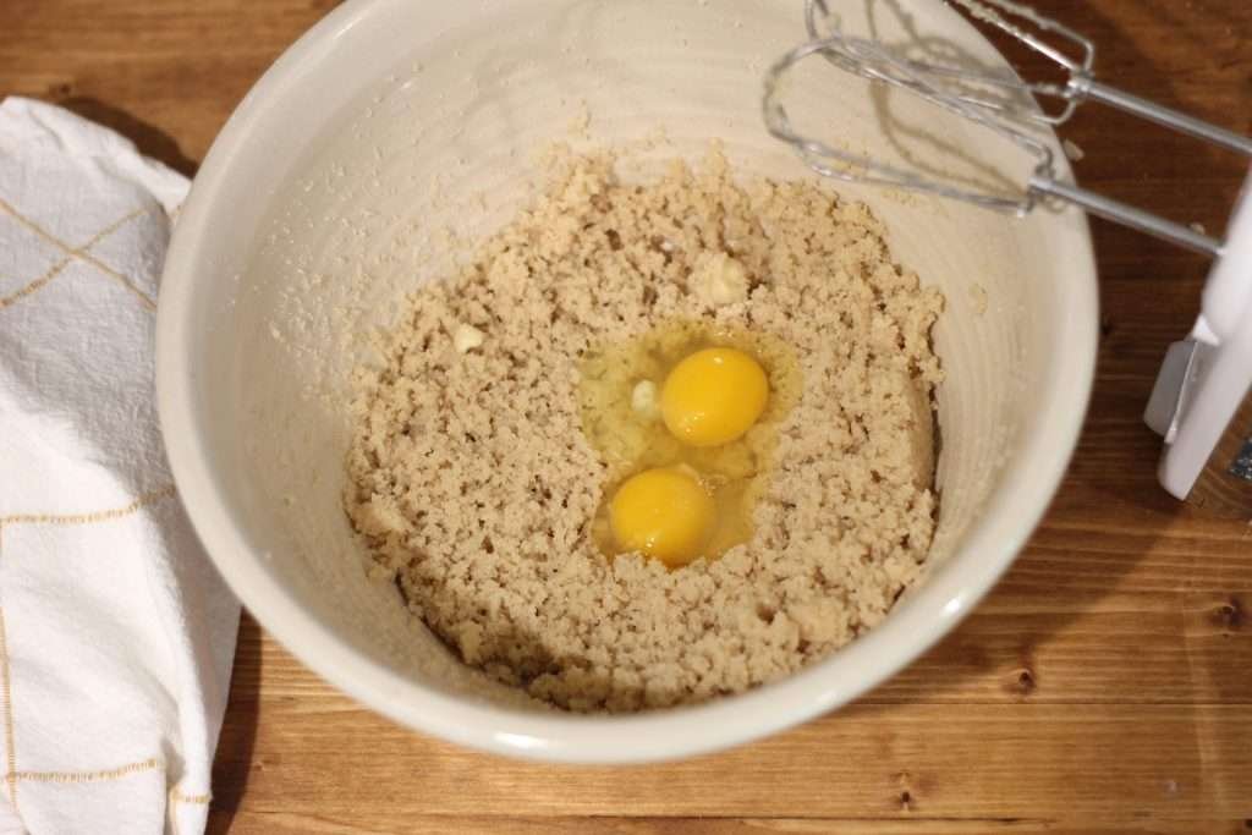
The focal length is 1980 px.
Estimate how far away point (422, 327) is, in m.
0.738
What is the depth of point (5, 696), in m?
0.713
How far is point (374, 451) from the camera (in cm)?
71.6
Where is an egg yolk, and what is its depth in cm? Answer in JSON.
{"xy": [663, 515], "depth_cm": 70.2}
